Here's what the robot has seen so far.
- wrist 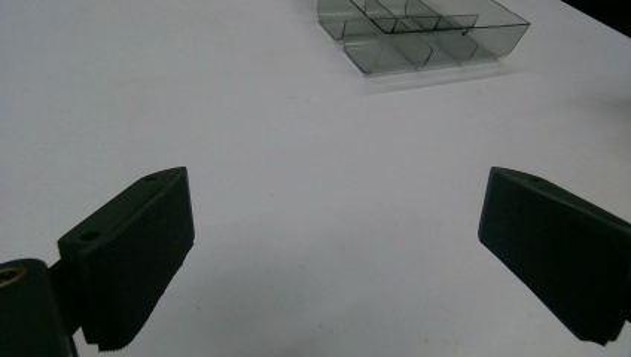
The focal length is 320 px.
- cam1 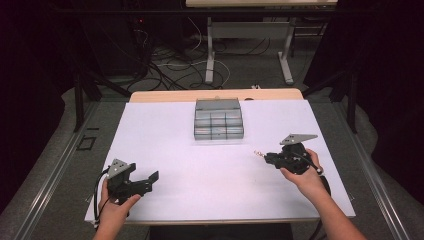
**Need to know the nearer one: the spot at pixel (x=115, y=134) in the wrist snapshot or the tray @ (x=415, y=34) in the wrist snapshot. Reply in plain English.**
The spot at pixel (x=115, y=134) in the wrist snapshot is the nearer one.

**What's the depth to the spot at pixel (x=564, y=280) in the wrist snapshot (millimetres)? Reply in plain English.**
Looks like 76 mm.

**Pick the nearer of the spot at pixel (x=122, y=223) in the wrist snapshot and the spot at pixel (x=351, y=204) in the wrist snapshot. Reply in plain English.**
The spot at pixel (x=122, y=223) in the wrist snapshot is closer to the camera.

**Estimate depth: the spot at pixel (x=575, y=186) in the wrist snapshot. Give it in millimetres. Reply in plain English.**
Somewhere near 243 mm.

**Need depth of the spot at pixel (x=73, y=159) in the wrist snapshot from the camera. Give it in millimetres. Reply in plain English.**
That's 185 mm.

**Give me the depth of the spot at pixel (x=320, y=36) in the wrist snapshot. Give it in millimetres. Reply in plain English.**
325 mm.

